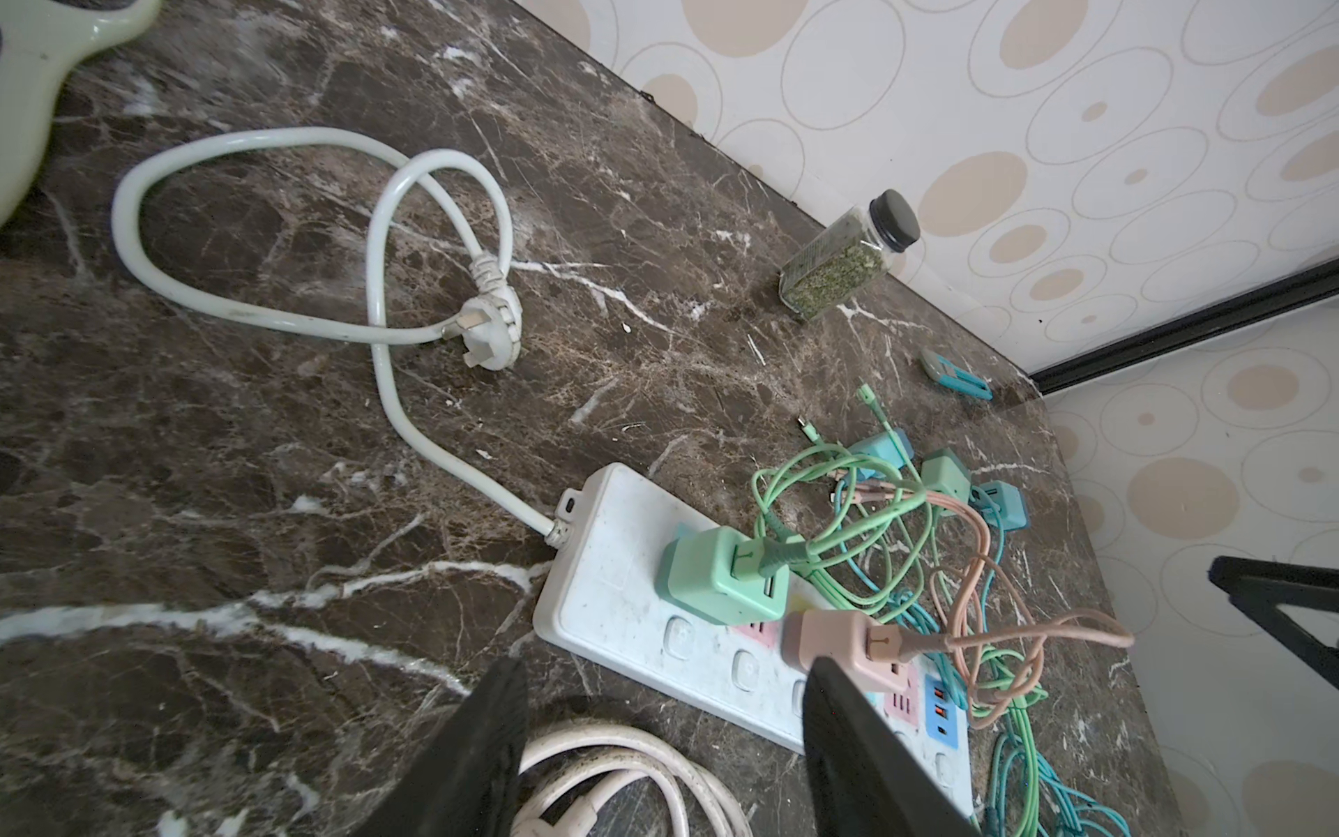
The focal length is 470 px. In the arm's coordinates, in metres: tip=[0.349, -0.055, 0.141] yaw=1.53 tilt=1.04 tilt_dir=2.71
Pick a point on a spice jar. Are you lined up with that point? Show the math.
Spice jar: at (848, 257)
Going straight down, the gripper lands at: (483, 677)
Gap right in the picture ≈ 0.214 m
Gap up in the picture ≈ 0.266 m
Picture right, in the arm's axes = (cos(yaw), sin(yaw)) = (cos(1.53), sin(1.53)) = (0.041, 0.999)
Picture up, in the arm's axes = (-sin(yaw), cos(yaw)) = (-0.999, 0.041)
Move = gap right × picture right + gap up × picture up = 0.214 × (0.041, 0.999) + 0.266 × (-0.999, 0.041) = (-0.257, 0.225) m
Target = tip + move = (0.349, -0.055) + (-0.257, 0.225) = (0.092, 0.170) m
Length of the move = √((-0.257)² + 0.225²) = 0.342 m
Lined up (within 0.02 m)? 0.342 ≥ 0.02, so no
